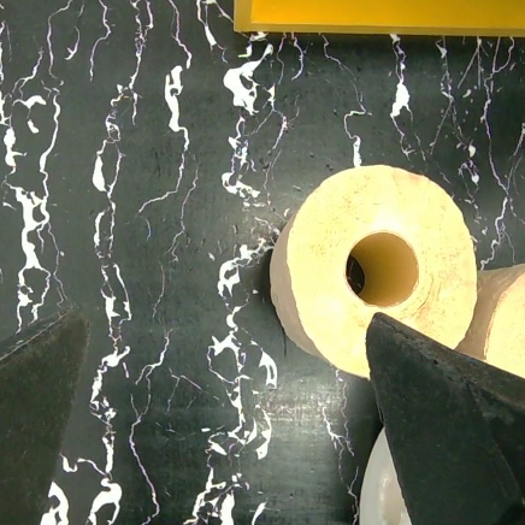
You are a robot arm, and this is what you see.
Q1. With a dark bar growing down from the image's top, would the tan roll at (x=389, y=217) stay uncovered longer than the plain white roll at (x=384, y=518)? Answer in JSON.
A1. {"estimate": "no"}

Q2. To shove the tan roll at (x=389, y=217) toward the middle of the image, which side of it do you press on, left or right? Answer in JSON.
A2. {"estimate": "right"}

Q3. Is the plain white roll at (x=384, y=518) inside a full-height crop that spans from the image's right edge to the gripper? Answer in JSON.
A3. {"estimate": "yes"}

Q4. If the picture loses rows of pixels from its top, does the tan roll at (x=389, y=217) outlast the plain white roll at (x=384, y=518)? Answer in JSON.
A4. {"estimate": "no"}

